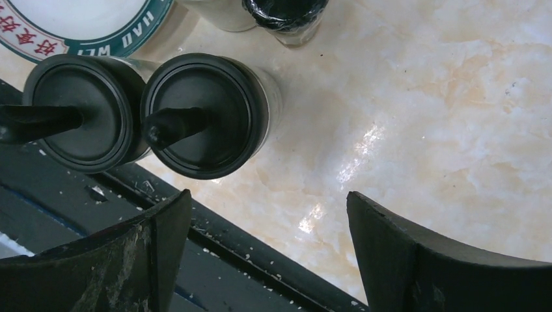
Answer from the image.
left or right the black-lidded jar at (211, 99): Left
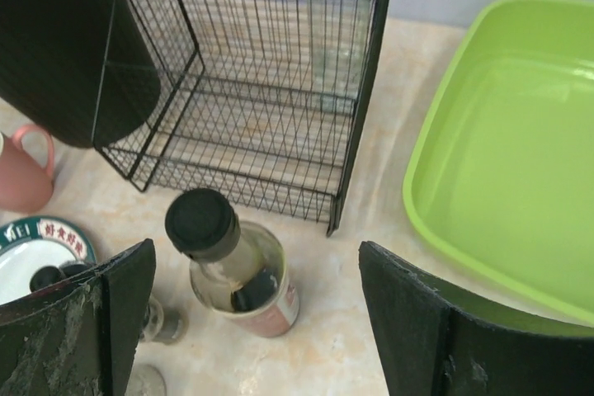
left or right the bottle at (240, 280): Left
